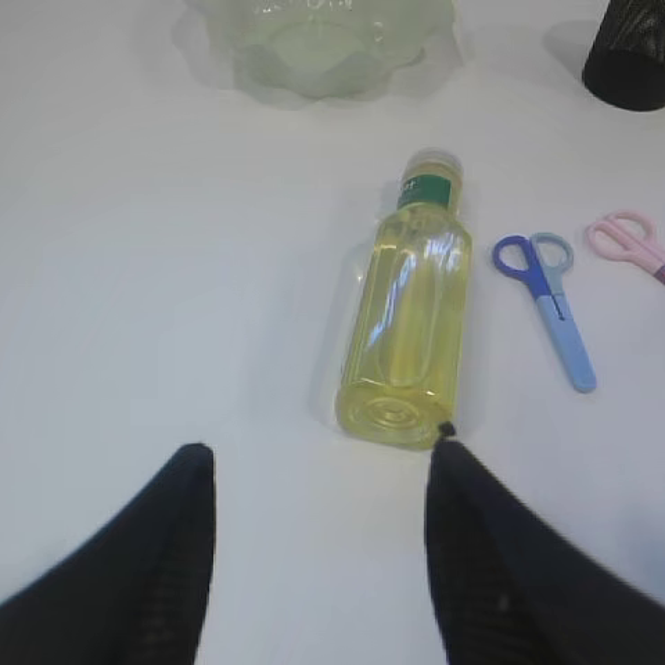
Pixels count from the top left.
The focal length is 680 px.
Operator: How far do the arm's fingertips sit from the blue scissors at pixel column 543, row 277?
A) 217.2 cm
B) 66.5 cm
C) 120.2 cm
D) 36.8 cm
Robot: D
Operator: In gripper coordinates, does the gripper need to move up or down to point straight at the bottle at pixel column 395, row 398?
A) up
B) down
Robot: B
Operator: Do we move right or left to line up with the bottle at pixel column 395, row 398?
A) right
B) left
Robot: A
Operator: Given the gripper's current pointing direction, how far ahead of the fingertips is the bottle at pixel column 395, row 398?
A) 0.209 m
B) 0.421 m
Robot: A
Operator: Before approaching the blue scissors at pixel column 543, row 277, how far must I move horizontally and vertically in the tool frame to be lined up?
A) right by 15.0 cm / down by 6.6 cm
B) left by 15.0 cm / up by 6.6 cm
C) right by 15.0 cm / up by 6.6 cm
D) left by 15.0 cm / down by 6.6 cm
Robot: A
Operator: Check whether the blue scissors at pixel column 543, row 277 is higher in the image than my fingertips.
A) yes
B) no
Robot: A
